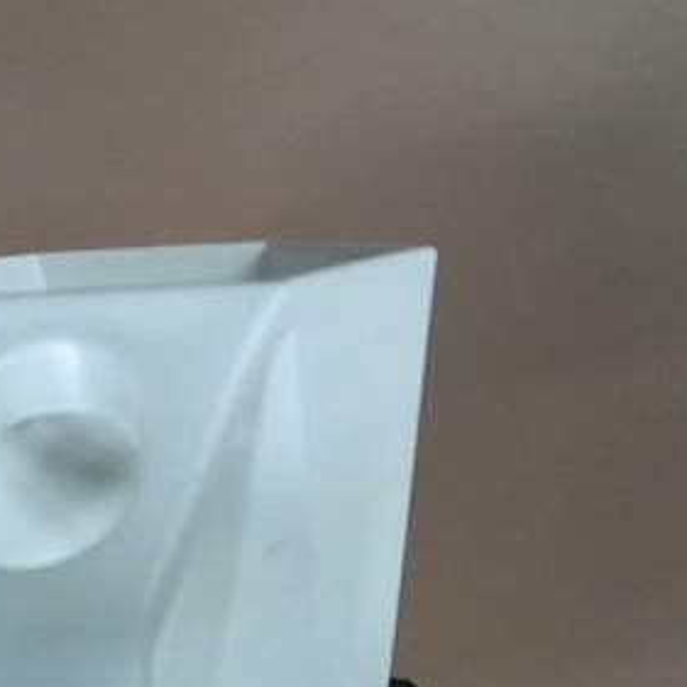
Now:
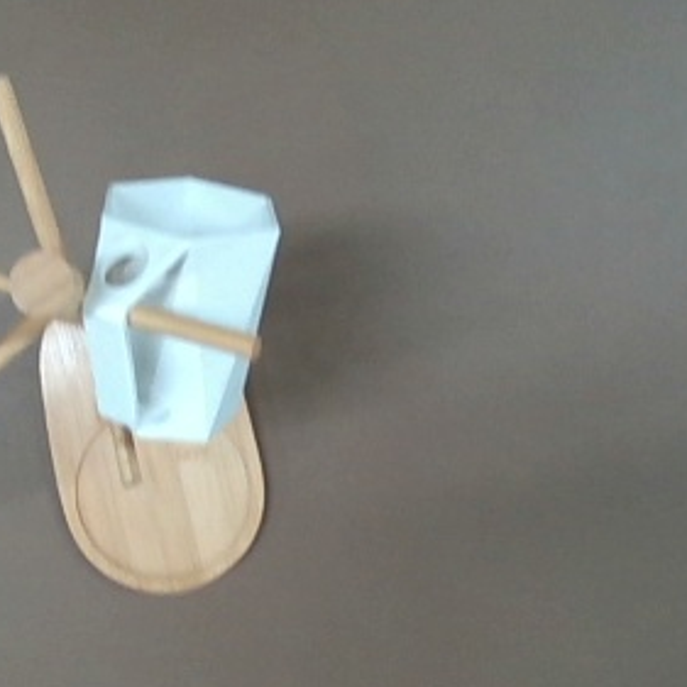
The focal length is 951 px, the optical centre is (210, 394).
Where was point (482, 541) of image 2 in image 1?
hidden
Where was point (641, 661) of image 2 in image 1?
hidden
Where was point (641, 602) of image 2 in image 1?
hidden
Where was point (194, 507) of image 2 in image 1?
out of view
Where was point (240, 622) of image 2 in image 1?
out of view
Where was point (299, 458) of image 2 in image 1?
out of view
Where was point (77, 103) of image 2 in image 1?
out of view
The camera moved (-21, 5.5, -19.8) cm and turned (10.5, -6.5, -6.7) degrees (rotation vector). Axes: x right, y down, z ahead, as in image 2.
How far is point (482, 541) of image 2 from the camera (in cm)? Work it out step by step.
In image 1: hidden, so can't triangulate
Depth by eye ≈ 65.1 cm
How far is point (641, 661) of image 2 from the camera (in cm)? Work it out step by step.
In image 1: hidden, so can't triangulate
Depth by eye ≈ 65.0 cm
